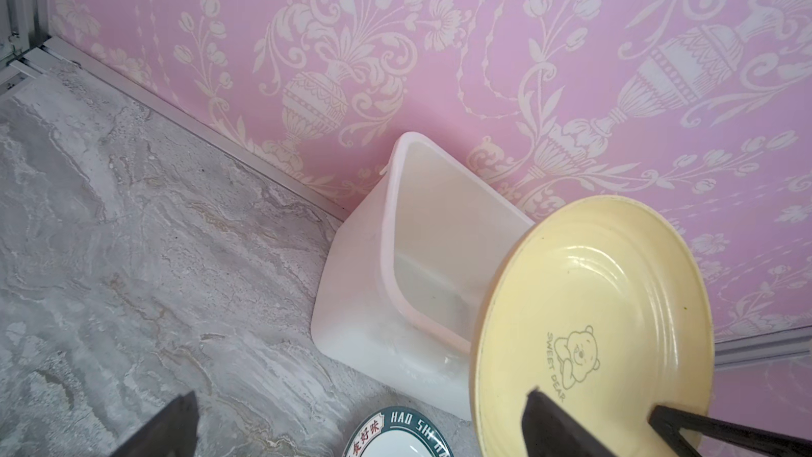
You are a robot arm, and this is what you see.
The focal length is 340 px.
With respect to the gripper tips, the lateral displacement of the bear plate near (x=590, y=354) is sixteen centimetres to the right.
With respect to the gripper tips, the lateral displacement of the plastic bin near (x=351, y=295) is one centimetre to the left.
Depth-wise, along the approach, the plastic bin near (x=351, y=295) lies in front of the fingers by twenty centimetres.
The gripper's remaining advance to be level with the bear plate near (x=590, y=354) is eleven centimetres.
